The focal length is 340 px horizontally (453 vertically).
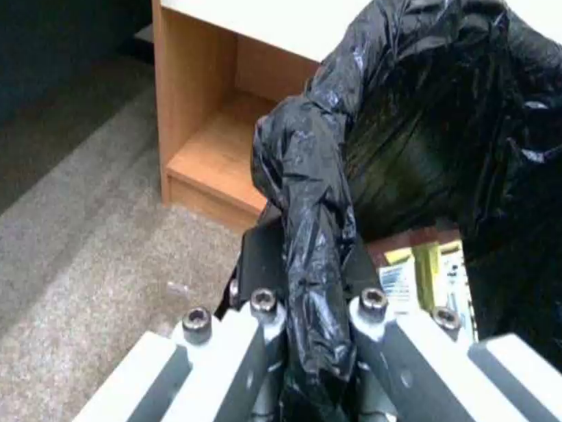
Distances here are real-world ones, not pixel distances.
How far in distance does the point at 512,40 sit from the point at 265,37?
312 mm

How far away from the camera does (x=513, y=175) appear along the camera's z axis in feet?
0.64

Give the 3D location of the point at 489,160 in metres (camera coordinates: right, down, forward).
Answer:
(0.120, -0.022, 0.197)

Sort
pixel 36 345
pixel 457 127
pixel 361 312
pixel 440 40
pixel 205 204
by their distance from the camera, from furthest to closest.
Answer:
pixel 205 204
pixel 36 345
pixel 457 127
pixel 440 40
pixel 361 312

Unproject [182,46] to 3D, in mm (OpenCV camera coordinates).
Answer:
(-163, -204, 546)

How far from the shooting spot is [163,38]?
1.605 ft

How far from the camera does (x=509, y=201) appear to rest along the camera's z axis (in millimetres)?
201

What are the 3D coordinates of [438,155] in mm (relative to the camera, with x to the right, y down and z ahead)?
(92, -25, 200)

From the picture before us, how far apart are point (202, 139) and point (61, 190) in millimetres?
280

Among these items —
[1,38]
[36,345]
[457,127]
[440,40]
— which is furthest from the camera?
[36,345]

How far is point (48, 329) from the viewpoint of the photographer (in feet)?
1.49

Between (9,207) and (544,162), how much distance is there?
29.08 inches

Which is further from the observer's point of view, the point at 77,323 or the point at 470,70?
the point at 77,323

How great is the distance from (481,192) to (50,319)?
1.770 feet

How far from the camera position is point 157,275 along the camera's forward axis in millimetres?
544

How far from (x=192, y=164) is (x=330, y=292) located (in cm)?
56.3

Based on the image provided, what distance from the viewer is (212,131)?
0.69 metres

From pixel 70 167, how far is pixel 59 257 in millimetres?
189

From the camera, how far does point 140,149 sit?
2.393 ft

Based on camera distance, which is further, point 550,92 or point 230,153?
point 230,153

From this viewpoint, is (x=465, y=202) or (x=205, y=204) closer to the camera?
(x=465, y=202)

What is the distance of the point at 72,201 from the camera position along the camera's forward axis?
60.7 cm

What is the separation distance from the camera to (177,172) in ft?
1.97
